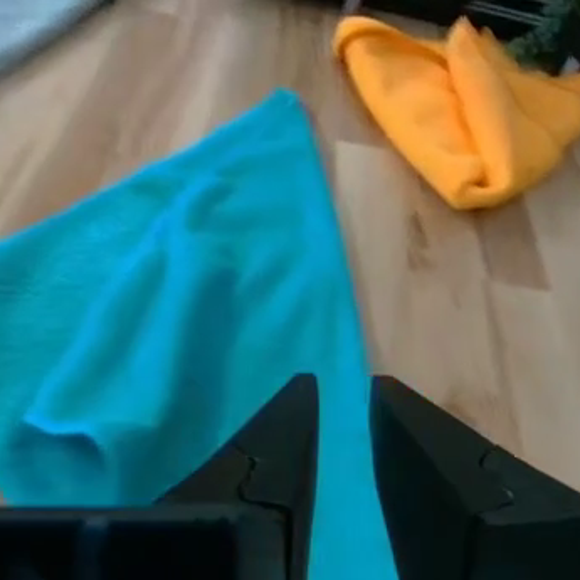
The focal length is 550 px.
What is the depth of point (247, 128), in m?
0.341
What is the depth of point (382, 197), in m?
0.336
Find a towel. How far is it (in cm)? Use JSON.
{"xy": [479, 118], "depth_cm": 36.1}
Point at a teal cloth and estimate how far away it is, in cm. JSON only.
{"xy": [115, 335], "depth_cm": 24.2}
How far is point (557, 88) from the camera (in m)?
0.413
